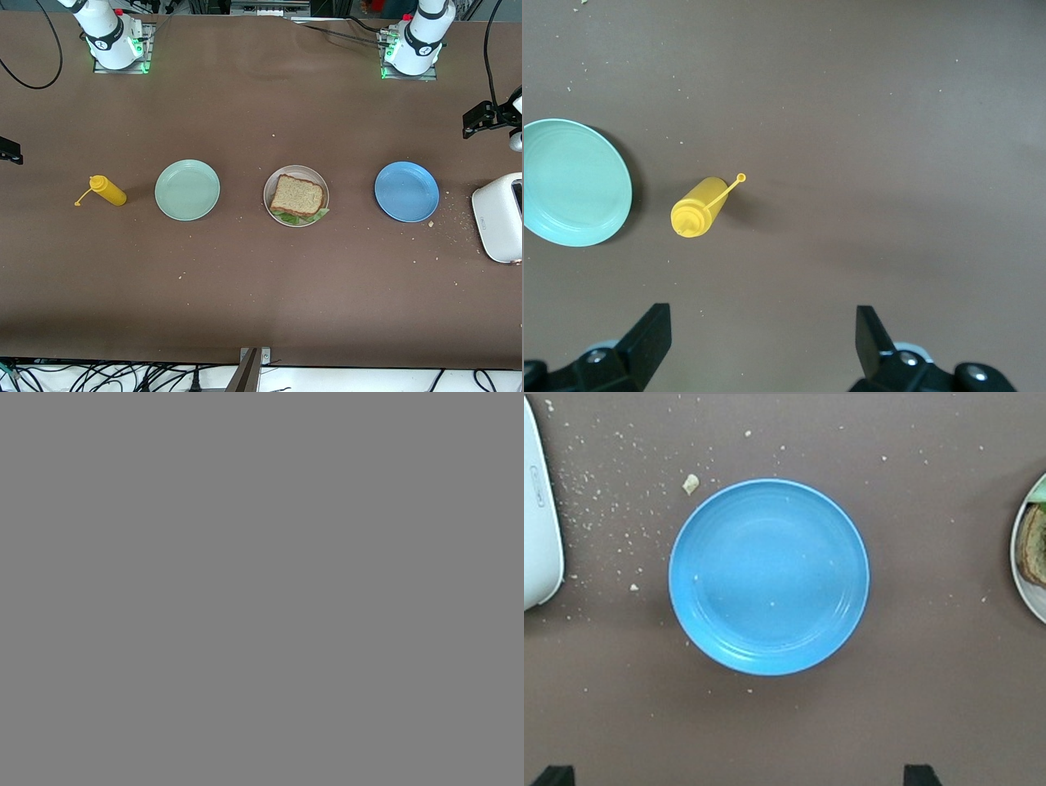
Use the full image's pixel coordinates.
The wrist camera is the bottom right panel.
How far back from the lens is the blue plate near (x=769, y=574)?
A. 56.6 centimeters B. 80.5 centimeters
A

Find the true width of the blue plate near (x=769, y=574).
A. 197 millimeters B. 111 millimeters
A

